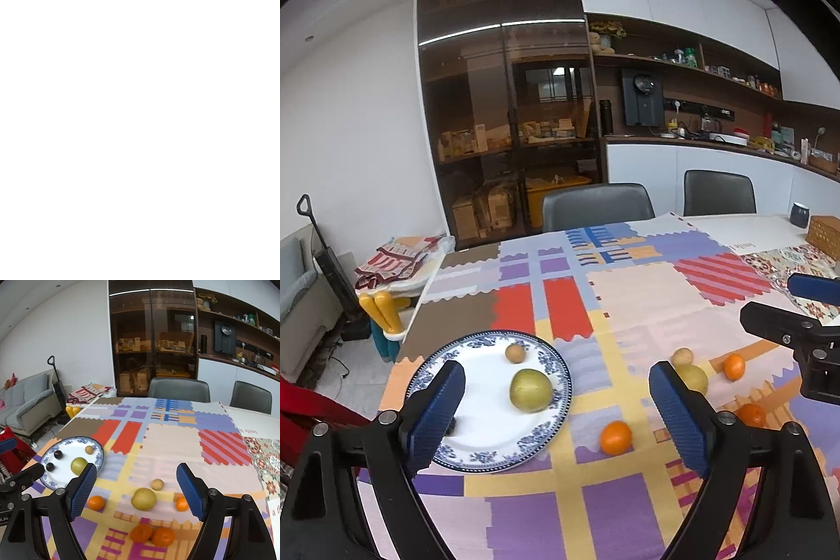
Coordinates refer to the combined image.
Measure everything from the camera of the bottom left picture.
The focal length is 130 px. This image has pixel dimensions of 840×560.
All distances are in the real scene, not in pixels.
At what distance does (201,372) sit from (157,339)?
0.533 meters

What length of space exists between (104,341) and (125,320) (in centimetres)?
46.0

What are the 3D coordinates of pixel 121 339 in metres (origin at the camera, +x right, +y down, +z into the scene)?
(-0.196, -0.890, 1.267)

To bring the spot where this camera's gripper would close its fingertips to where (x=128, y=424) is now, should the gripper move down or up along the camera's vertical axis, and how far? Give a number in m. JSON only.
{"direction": "up", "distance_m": 0.029}

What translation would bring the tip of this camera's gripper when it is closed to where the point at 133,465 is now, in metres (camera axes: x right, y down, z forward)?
(-0.016, 0.075, 0.212)

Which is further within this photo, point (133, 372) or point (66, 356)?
point (66, 356)

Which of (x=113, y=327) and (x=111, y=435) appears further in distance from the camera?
(x=113, y=327)

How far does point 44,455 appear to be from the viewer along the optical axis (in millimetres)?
340

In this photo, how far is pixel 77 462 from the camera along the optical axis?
28.5cm

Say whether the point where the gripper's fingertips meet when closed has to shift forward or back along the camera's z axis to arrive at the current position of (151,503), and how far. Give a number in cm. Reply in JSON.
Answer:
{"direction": "forward", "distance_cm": 8.5}

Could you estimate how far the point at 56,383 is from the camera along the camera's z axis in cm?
162.9

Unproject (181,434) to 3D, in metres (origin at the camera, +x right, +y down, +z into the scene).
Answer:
(0.144, 0.050, 0.446)

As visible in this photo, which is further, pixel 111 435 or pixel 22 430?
pixel 22 430

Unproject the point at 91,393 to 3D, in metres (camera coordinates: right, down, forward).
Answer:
(-0.571, -0.317, 1.503)

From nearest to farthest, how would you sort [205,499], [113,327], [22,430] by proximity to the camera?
[205,499]
[113,327]
[22,430]

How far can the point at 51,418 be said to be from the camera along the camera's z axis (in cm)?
205.1

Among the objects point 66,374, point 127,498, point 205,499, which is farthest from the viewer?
point 66,374

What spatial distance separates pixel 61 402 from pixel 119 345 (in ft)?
4.200

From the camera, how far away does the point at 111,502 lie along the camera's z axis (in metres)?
0.245

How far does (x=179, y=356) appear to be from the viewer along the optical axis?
1.266 m

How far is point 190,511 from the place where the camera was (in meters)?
0.214

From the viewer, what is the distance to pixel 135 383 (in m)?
1.466

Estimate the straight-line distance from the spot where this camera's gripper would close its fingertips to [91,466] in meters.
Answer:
0.046

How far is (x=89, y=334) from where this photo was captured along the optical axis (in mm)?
1420

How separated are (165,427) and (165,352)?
38.38 inches

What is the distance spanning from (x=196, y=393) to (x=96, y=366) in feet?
4.665

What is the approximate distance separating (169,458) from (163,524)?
0.185 metres
